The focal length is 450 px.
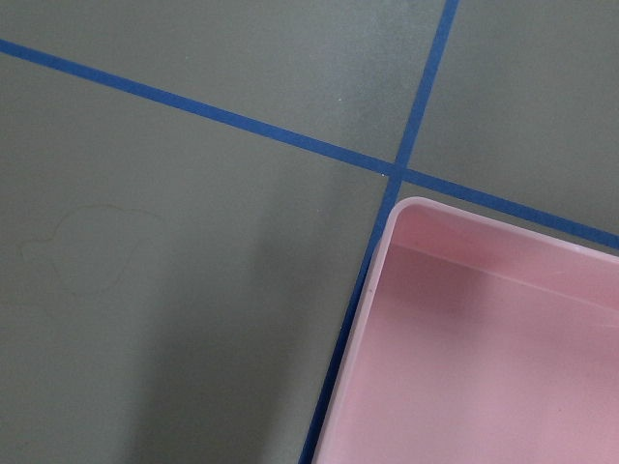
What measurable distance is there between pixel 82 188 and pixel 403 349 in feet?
0.877

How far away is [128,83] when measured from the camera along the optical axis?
349 mm

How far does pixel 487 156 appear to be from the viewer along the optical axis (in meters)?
0.341

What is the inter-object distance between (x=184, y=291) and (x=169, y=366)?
0.178 feet

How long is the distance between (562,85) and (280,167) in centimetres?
22.9

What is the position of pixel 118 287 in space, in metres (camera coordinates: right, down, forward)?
(-0.141, 0.042, 0.329)

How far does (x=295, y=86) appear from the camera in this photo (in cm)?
34.9

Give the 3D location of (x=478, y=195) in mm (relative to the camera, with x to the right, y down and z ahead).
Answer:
(126, -26, 337)

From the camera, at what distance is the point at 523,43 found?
0.353 m

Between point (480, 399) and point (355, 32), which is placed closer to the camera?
point (480, 399)

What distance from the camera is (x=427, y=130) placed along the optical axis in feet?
1.128

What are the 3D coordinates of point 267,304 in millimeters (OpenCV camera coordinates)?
(-32, 54, 327)

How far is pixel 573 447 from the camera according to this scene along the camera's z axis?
0.311 metres

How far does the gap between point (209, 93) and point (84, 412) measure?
25.2 cm

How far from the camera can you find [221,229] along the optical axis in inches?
13.15

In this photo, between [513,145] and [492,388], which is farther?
[513,145]

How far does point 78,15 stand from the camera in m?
0.357

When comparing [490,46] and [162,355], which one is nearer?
[162,355]

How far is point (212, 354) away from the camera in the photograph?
32.2 cm

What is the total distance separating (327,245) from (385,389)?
0.363 feet

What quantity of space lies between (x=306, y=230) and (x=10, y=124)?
0.801ft
